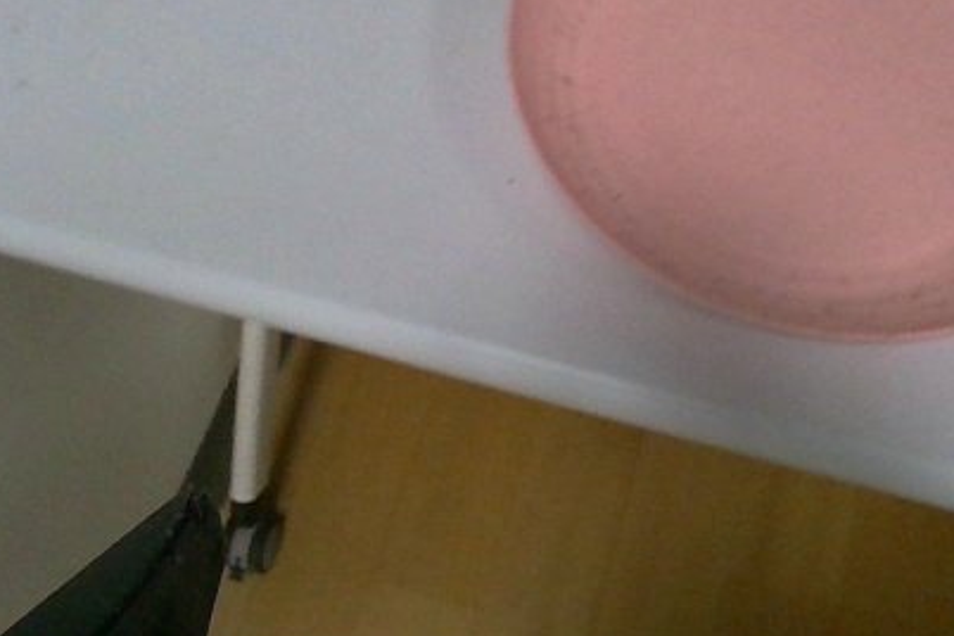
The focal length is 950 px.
Along the line the hand is pointing, how far ahead of the fingertips does the pink plate at (836, 72) lie?
27.6 centimeters

Looking at the image, how far left or right of the fingertips is the pink plate at (836, 72)?
11.8 centimeters right

